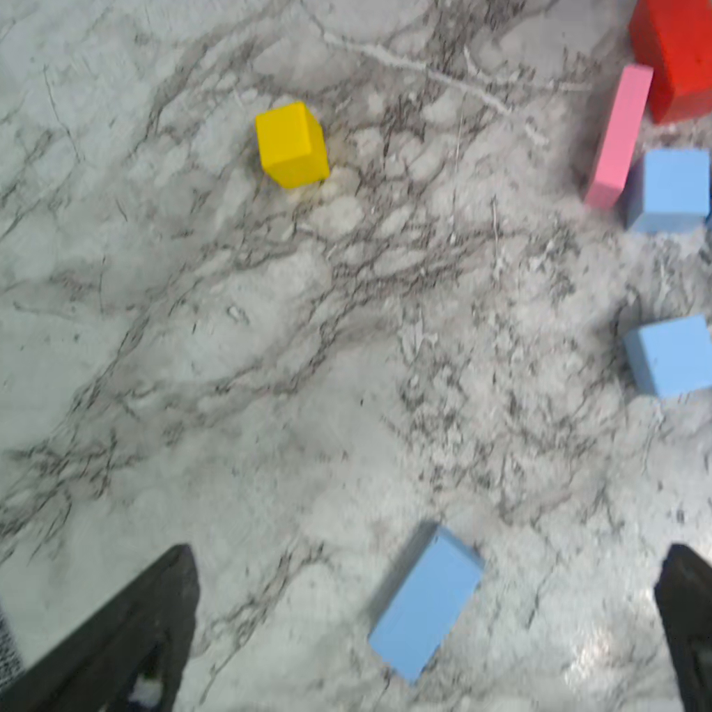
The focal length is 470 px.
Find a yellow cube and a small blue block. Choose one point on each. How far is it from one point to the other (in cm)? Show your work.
Yellow cube: at (290, 141), depth ~ 25.0 cm
Small blue block: at (421, 614), depth ~ 21.9 cm
Gap in the image plane ~ 22.8 cm
Depth gap = 25.0 - 21.9 = 3.1 cm
Straight-line distance = sqrt(gap in the image plane**2 + depth gap**2) = sqrt(22.8**2 + 3.1**2) = 23.0 cm
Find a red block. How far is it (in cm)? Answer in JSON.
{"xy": [671, 28], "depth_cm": 22.9}
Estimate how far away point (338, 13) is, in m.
0.289
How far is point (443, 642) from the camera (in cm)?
23.1
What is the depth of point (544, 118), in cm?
26.1
